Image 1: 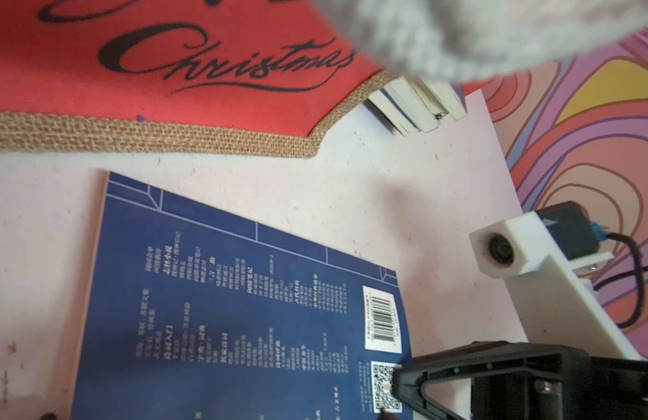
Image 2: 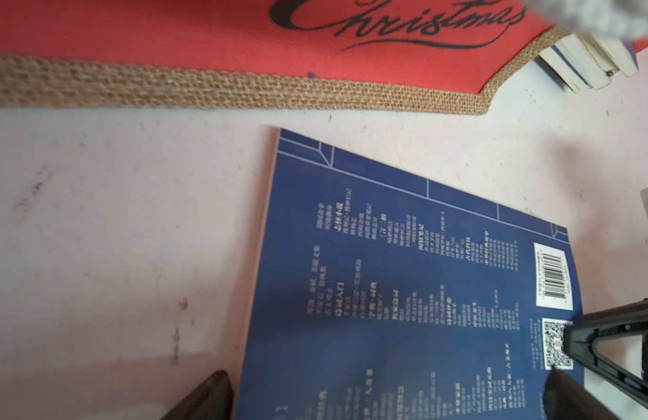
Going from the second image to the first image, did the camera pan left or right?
right
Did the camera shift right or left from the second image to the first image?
right
